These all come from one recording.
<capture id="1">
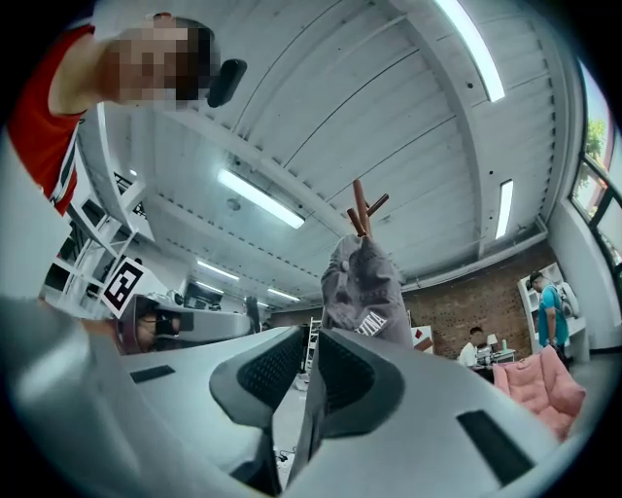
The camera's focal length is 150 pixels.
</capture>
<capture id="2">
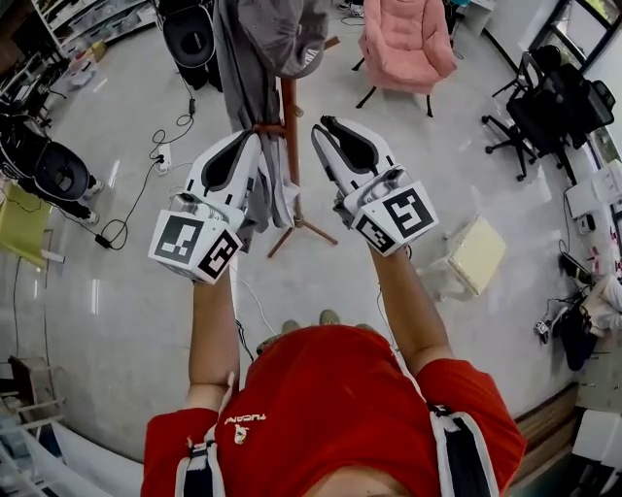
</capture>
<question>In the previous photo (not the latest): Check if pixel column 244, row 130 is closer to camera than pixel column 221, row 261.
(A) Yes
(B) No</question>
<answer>A</answer>
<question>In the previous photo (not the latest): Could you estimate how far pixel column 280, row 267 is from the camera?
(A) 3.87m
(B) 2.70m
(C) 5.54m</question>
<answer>A</answer>
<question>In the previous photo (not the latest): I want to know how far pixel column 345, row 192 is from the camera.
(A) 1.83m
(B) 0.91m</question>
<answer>A</answer>
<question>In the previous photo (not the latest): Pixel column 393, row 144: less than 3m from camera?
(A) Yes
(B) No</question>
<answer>A</answer>
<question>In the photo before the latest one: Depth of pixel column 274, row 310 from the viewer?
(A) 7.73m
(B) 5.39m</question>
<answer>B</answer>
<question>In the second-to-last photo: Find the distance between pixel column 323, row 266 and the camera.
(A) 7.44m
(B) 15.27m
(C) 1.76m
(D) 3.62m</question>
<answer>D</answer>
